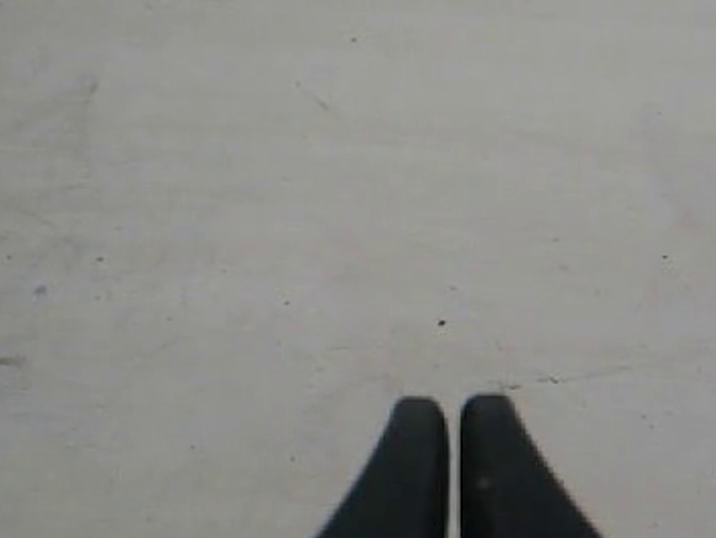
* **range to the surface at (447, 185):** 436 mm.
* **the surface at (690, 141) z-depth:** 464 mm.
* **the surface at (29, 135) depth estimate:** 463 mm.
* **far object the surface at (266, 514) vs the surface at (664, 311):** The surface at (664, 311).
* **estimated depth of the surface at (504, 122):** 475 mm.
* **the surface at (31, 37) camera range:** 530 mm.
